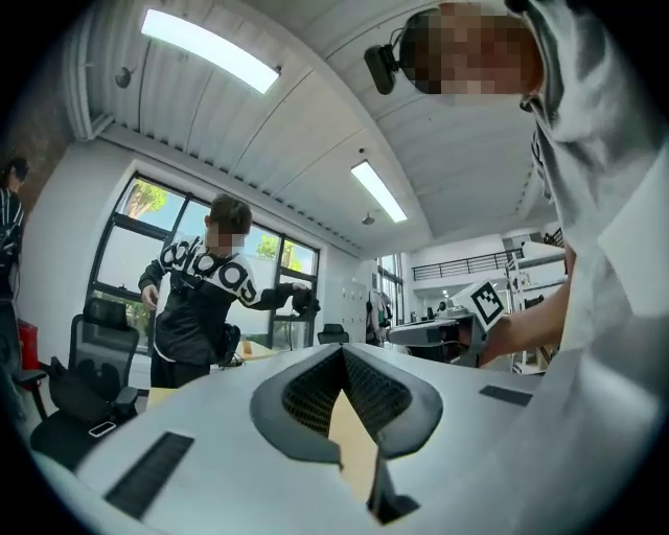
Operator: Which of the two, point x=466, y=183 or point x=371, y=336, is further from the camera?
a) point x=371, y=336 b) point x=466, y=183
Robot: a
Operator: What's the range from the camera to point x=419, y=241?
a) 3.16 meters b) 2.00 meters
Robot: a
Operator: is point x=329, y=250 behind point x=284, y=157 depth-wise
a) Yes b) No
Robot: a
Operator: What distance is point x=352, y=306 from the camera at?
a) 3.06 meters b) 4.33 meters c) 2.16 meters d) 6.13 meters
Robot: a
